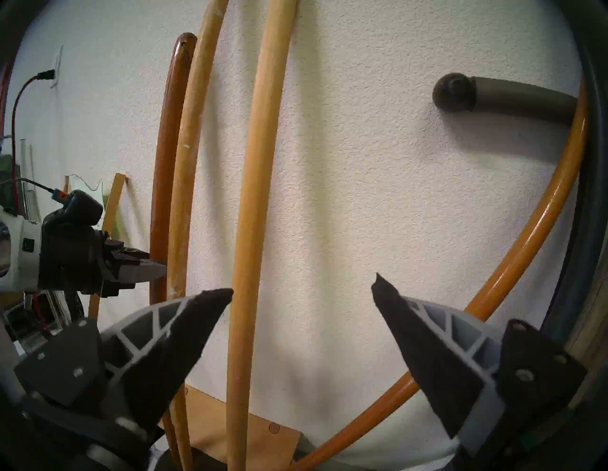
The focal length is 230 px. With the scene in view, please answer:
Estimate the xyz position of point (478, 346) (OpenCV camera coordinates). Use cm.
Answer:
(5.7, 3.7, 6.4)

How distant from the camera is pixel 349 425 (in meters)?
0.256

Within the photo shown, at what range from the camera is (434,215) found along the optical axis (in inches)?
10.44

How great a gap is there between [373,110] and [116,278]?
347 mm

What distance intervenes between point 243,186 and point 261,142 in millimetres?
49

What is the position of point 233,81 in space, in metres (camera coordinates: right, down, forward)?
(-0.091, -0.201, 0.290)

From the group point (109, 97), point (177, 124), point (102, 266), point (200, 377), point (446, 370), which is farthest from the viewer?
point (200, 377)

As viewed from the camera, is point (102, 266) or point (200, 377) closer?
point (102, 266)

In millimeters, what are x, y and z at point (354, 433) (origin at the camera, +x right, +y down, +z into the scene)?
(67, 248, 247)

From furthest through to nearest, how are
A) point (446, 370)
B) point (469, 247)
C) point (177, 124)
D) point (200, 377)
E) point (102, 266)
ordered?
point (200, 377) → point (177, 124) → point (469, 247) → point (102, 266) → point (446, 370)

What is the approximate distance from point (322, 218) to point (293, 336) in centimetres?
22.3

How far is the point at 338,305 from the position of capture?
1.135 ft

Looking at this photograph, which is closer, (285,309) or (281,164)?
(281,164)

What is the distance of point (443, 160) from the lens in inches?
9.61

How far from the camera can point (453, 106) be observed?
0.193m

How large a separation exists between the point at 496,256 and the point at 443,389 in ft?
0.887

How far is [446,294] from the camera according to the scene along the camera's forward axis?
11.37 inches

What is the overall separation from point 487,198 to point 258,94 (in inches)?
10.93

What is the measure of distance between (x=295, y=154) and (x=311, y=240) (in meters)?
0.119

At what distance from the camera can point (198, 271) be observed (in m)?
0.419

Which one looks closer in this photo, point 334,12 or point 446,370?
point 446,370

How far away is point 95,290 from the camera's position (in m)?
0.221

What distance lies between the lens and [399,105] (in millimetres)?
241
